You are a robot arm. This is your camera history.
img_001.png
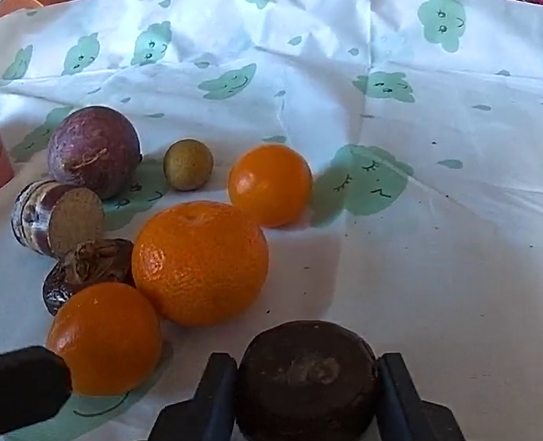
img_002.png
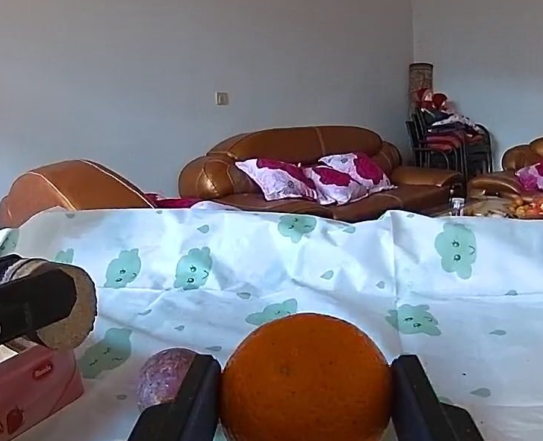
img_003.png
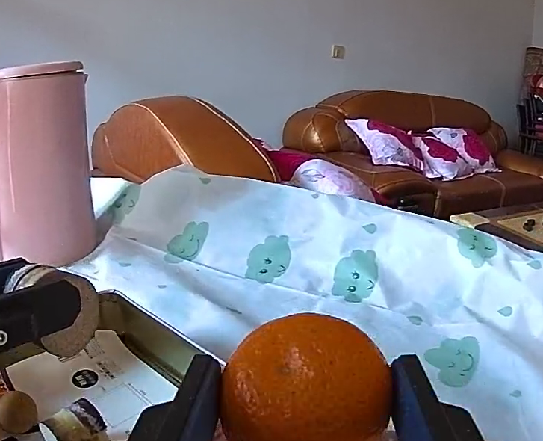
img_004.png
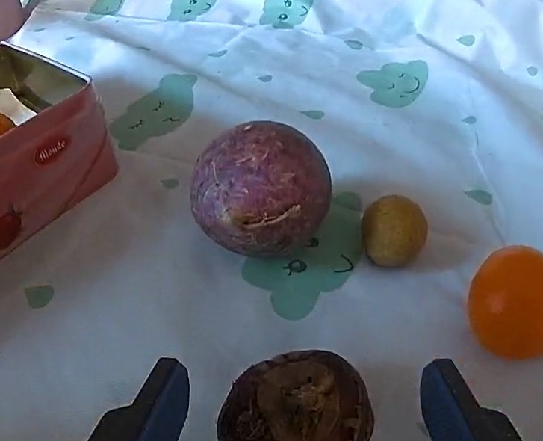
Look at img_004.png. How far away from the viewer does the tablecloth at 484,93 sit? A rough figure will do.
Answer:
0.25 metres.
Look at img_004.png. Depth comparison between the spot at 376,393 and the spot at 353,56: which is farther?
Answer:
The spot at 353,56.
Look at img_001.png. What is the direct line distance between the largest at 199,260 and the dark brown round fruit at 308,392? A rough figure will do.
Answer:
0.06 metres.
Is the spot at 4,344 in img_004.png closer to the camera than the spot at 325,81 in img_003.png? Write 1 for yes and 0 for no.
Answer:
1
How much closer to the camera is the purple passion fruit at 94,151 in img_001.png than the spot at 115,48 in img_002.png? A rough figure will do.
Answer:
2.33 metres.
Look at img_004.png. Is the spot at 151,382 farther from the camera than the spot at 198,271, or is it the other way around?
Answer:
The spot at 198,271.
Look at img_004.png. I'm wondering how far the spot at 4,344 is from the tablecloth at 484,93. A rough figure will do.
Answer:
0.28 metres.
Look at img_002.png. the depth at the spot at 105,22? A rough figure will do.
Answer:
2.46 metres.
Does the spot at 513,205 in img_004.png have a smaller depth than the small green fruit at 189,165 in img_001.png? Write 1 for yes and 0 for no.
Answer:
1
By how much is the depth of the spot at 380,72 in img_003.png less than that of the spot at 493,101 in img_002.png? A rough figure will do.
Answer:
0.90 metres.
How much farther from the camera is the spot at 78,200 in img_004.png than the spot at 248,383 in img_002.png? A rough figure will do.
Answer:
0.09 metres.
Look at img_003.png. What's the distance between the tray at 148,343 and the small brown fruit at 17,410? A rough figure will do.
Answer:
0.11 metres.
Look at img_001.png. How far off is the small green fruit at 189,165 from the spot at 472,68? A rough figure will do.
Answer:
0.27 metres.
